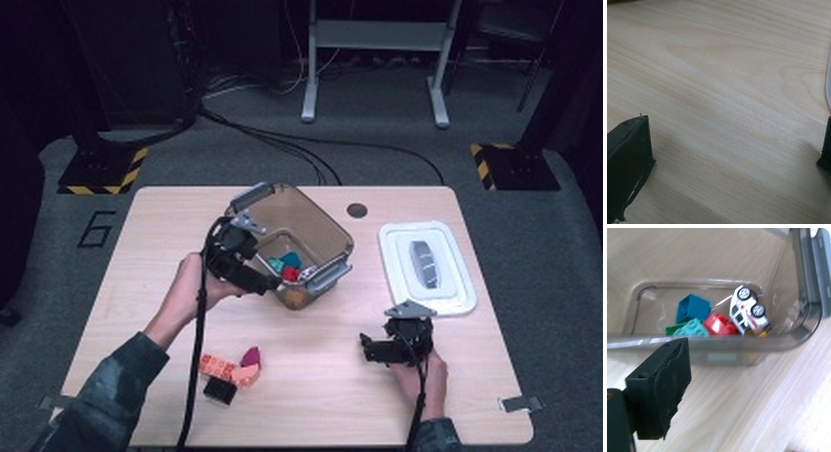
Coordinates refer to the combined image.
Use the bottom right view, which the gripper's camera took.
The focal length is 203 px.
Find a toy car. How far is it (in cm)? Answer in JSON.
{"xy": [750, 314], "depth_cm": 23.8}
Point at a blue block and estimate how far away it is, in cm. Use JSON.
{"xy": [691, 309], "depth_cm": 24.6}
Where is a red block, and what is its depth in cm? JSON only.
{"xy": [719, 326], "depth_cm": 22.8}
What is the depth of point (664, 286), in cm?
29.6
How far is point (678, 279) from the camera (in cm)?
30.1
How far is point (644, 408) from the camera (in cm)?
6.7
